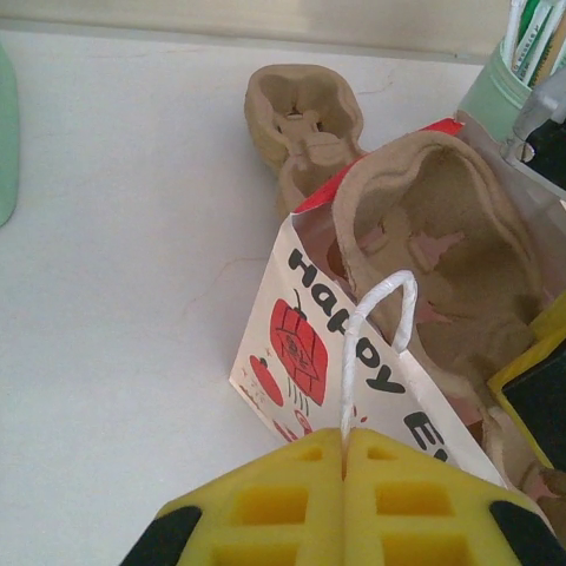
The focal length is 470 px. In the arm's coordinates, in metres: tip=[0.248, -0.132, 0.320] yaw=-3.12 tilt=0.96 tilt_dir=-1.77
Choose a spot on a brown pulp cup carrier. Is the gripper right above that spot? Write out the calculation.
Brown pulp cup carrier: at (304, 118)
Going straight down, the gripper lands at: (232, 507)
Gap right in the picture ~ 0.037 m
Gap up in the picture ~ 0.367 m
Picture right, in the arm's axes = (cos(yaw), sin(yaw)) = (cos(-3.12), sin(-3.12)) = (-1.000, -0.022)
Picture up, in the arm's axes = (-sin(yaw), cos(yaw)) = (0.022, -1.000)
Move = gap right * picture right + gap up * picture up = 0.037 * (-1.000, -0.022) + 0.367 * (0.022, -1.000) = (-0.029, -0.368) m
Target = tip + move = (0.248, -0.132) + (-0.029, -0.368) = (0.219, -0.500) m
Distance to move = sqrt((-0.029)**2 + (-0.368)**2) = 0.369 m
Lined up (within 0.02 m)? 0.369 >= 0.02, so no
